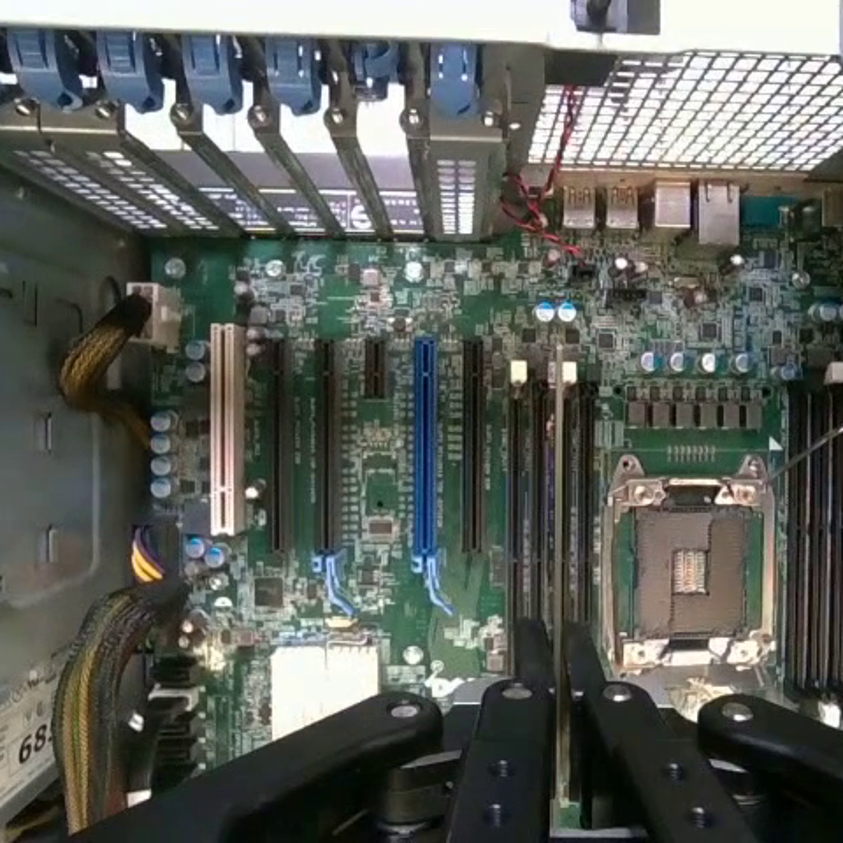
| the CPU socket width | 7.7 centimetres. |
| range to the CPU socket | 30.3 centimetres. |
